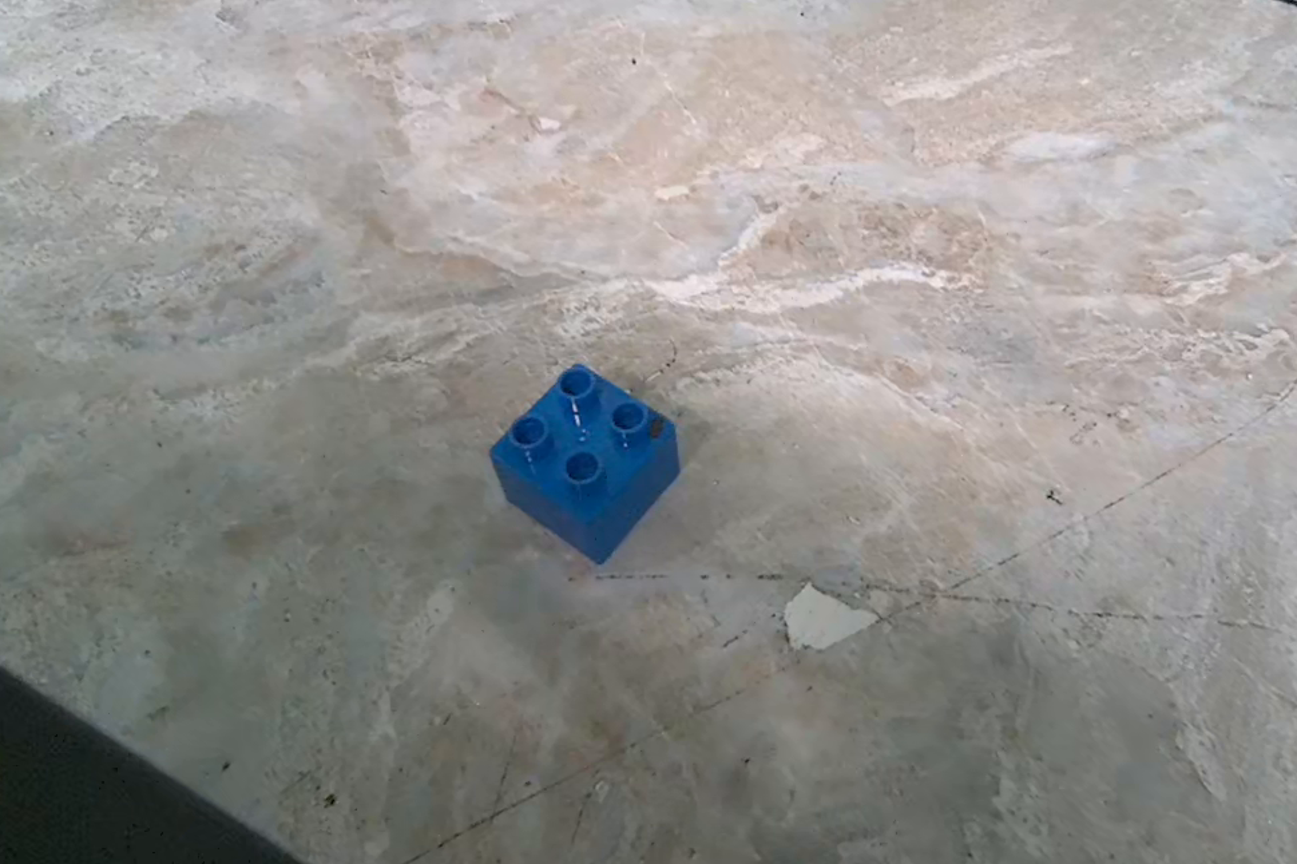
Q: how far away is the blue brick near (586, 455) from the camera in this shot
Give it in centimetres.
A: 21.1 cm
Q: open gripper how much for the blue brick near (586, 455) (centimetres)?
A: 3.6 cm
